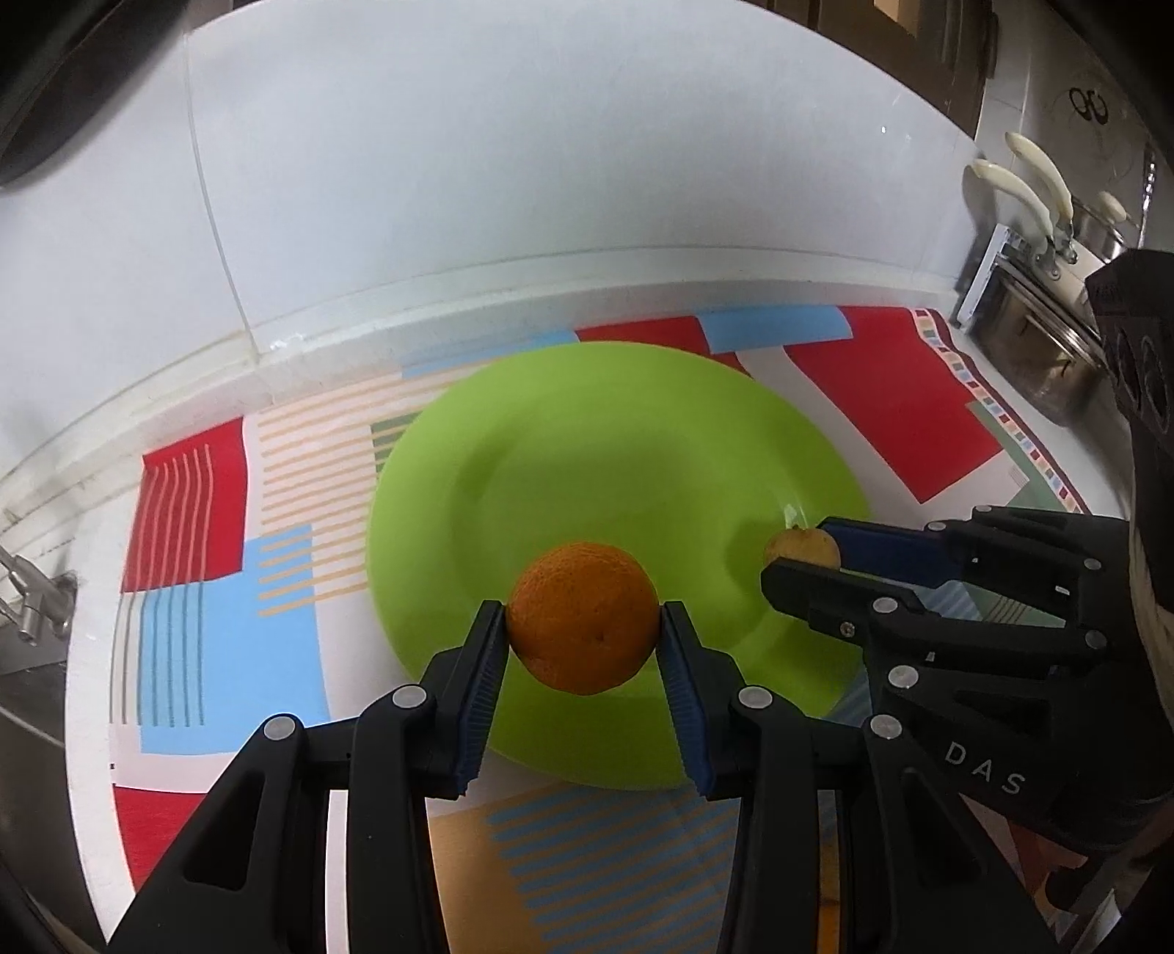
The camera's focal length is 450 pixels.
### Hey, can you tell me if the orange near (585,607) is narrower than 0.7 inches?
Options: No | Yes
No

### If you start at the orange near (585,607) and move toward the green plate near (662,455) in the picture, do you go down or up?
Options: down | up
up

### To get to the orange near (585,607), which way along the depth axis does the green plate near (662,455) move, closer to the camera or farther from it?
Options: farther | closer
closer

